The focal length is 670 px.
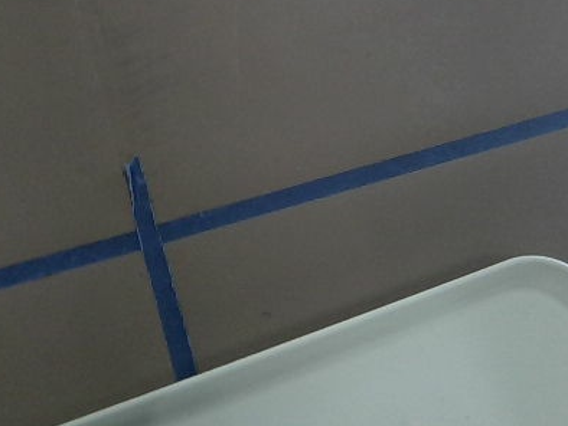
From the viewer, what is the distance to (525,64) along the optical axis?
35.8 centimetres

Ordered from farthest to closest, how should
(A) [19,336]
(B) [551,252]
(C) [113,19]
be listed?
(C) [113,19] > (B) [551,252] > (A) [19,336]

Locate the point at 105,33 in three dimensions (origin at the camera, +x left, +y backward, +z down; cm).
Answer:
(9.3, -34.5, -9.4)

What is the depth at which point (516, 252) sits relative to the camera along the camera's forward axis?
0.320 m

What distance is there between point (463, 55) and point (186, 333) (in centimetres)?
20.4

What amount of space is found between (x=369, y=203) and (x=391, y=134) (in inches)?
1.57

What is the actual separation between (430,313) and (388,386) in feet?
0.124

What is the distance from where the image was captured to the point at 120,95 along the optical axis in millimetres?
333

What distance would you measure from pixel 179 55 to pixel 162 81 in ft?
0.058

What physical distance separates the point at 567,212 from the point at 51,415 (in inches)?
10.01

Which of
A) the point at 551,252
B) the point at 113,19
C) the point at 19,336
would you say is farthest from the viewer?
the point at 113,19

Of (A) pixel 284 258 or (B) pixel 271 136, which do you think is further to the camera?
(B) pixel 271 136

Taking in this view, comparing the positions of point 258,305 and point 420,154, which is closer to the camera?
point 258,305

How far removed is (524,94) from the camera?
0.351m

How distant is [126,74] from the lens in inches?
13.30

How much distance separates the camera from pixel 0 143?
320 mm

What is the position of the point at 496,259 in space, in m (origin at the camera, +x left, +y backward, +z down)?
(-0.100, -0.319, 0.022)

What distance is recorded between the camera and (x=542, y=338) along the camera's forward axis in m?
0.306

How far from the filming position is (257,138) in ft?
1.085

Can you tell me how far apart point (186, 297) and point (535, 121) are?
0.199 m

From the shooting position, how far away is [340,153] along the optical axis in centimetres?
33.2

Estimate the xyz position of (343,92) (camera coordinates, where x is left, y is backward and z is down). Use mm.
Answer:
(-31, -343, -62)

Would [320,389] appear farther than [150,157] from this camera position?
No
